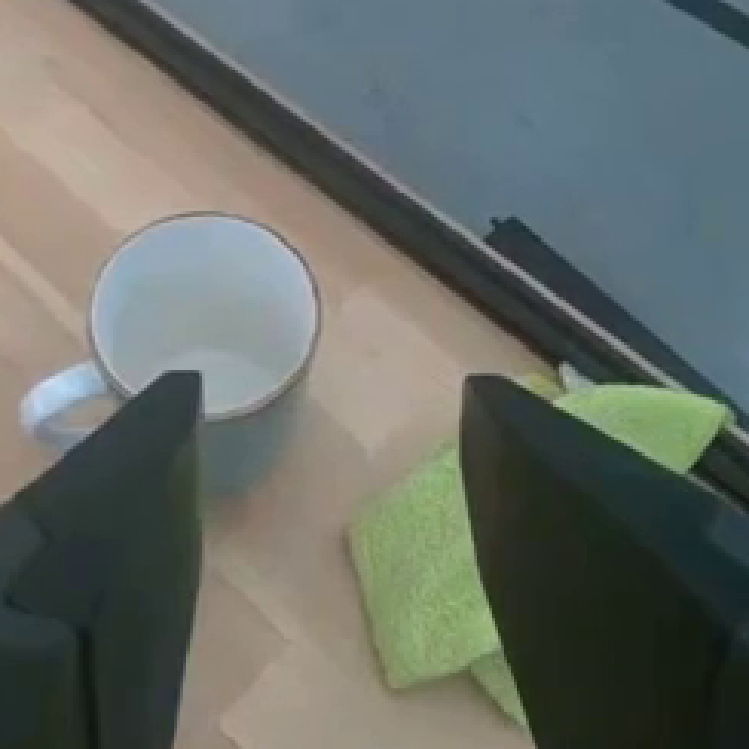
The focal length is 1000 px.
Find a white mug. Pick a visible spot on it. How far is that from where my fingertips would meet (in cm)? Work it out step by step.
Where the fingertips would meet: at (357, 428), depth ~ 10.9 cm
White mug: at (203, 301), depth ~ 40.2 cm
Ahead = object depth - fingertip depth = 40.2 - 10.9 = 29.3 cm
Right of the fingertips ~ -3.4 cm
Down from the fingertips ~ -0.1 cm
Distance = sqrt(ahead**2 + right**2 + down**2) = sqrt(29.3**2 + (-3.4)**2 + (-0.1)**2) = 29.5 cm
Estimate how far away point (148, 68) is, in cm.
61.8
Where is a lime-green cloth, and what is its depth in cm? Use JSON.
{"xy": [432, 628], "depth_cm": 40.7}
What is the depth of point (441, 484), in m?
0.435
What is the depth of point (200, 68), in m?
0.605
